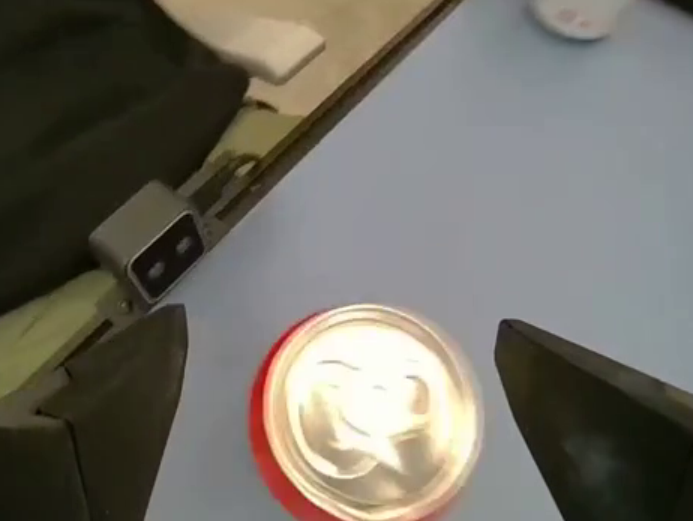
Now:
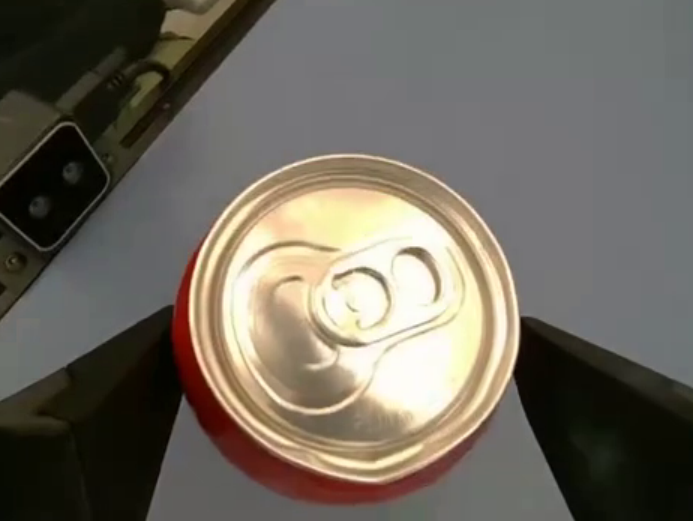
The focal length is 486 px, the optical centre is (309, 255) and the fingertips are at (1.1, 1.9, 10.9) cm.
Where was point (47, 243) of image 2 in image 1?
[154, 296]
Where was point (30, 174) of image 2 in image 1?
[156, 246]
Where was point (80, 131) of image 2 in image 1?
[195, 217]
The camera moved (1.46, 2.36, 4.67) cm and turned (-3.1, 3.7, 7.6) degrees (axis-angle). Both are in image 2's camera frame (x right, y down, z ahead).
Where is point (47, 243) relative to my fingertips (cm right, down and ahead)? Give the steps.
Match in image 1: (154, 296)
Lens distortion: small
Corrected for the turn = (154, 296) rotated by (3.1, -3.7, -7.6) degrees = (125, 293)
Parallax in x = 125 − 47 = 78 px
Pixels from centre = 125 − 309 = -184 px
Depth = (focal length × move right − pixels from centre × move ahead) / parallax = (486 × 1.46 − (-184) × 4.67) / 78 = (709.56 − (-859.28)) / 78 = 1568.84 / 78 = 20.1 cm
Right of the camera ≈ -11.0 cm
Down from the camera ≈ -0.5 cm
Offset = (right, down, depth) − fingertips = (-11.0, -0.5, 20.1) − (1.1, 1.9, 10.9) = (-12.1, -2.4, 9.2) cm
If I closed now, would that point be between the fingertips? no
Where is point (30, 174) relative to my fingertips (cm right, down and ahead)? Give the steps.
Match in image 1: (156, 246)
Lens distortion: small
Corrected for the turn = (156, 246) rotated by (3.1, -3.7, -7.6) degrees = (119, 242)
Parallax in x = 119 − 30 = 89 px
Pixels from centre = 119 − 309 = -190 px
Depth = (focal length × move right − pixels from centre × move ahead) / parallax = (486 × 1.46 − (-190) × 4.67) / 89 = (709.56 − (-887.3)) / 89 = 1596.86 / 89 = 17.9 cm
Right of the camera = (x − centre x) × depth / focal length = (30 − 309) × 17.9 / 486 = -10.3 cm
Down from the camera = (y − centre y) × depth / focal length = (174 − 255) × 17.9 / 486 = -3.0 cm
Offset = (right, down, depth) − fingertips = (-10.3, -3.0, 17.9) − (1.1, 1.9, 10.9) = (-11.4, -4.9, 7.0) cm
If I closed now, would that point be between the fingertips? no
